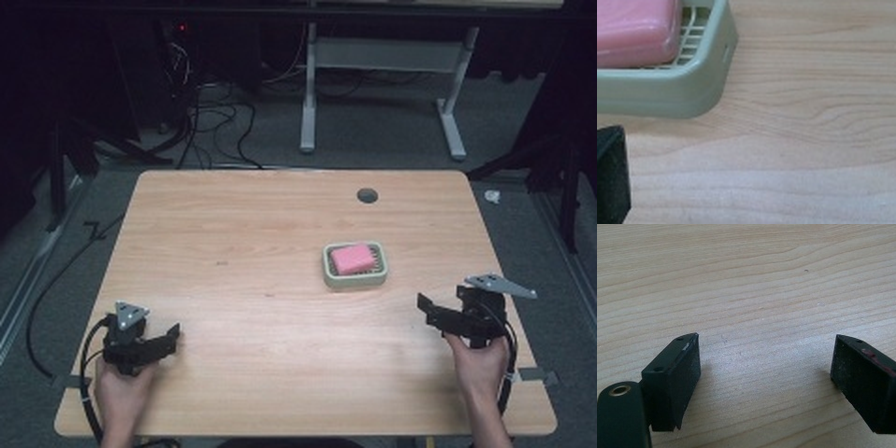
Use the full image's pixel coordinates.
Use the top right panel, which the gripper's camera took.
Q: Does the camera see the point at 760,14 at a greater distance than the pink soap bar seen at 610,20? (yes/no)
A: yes
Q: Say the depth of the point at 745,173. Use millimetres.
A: 196 mm
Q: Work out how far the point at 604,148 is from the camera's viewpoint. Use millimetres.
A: 85 mm
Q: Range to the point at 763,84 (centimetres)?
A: 23.3 cm
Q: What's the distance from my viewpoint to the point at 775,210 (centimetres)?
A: 18.1 cm
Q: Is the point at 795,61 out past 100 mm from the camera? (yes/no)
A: yes
